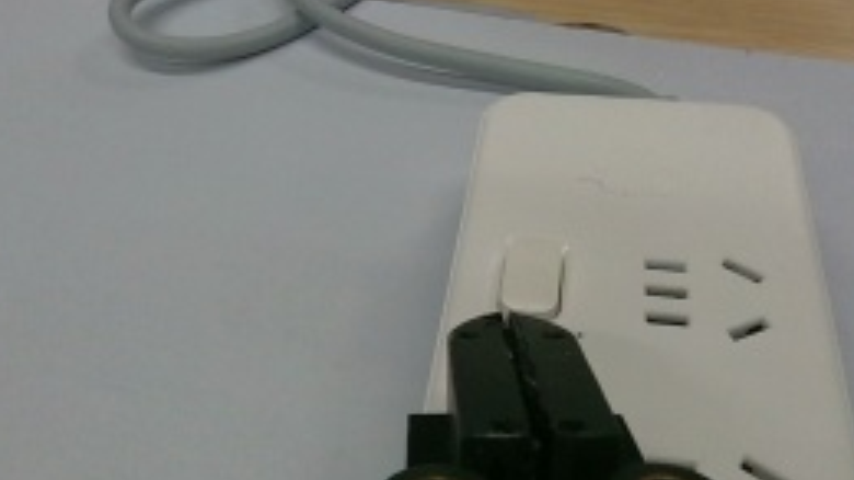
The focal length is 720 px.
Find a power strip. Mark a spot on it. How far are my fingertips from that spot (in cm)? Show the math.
Where the fingertips would meet: pixel (498, 369), depth ≈ 11.2 cm
Power strip: pixel (638, 238), depth ≈ 14.0 cm
Forward = object depth − fingertip depth = 14.0 − 11.2 = 2.8 cm
Right of the fingertips ≈ 3.0 cm
Down from the fingertips ≈ -2.4 cm
Straight-line distance = √(forward² + right² + down²) = √(2.8² + 3.0² + (-2.4)²) = 4.8 cm
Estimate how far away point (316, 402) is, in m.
0.154
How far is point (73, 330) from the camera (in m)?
0.169
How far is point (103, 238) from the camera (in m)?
0.187
